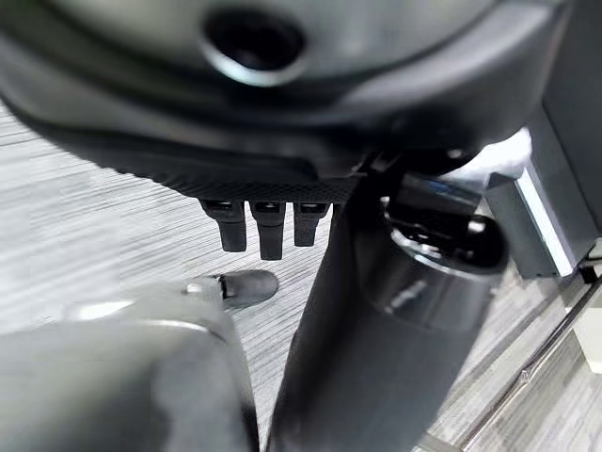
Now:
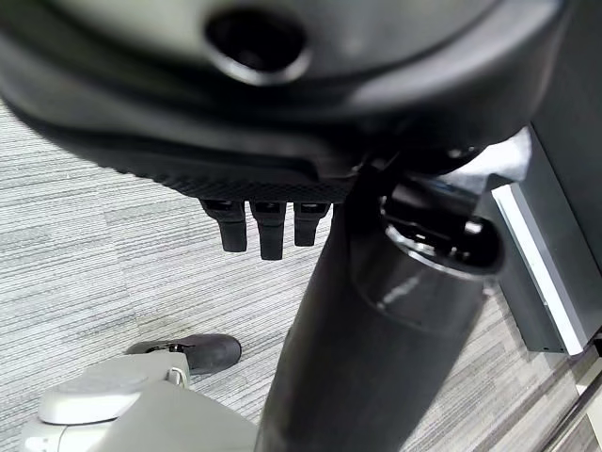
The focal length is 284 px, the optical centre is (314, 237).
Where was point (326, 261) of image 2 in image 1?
on the gripper
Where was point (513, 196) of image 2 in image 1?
hidden
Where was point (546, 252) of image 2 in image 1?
[539, 187]
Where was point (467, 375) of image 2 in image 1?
hidden
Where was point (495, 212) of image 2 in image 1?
hidden
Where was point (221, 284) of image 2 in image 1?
hidden
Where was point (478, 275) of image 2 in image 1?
on the gripper
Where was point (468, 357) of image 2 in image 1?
hidden
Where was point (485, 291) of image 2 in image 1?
on the gripper
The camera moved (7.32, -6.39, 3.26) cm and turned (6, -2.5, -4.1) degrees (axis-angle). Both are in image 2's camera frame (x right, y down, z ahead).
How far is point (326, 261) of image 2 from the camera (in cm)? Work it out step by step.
Match in image 1: it moves with the camera, so can't triangulate
Estimated depth ≈ 7.4 cm
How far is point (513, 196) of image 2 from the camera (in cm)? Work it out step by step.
Match in image 1: hidden, so can't triangulate
Estimated depth ≈ 80.7 cm
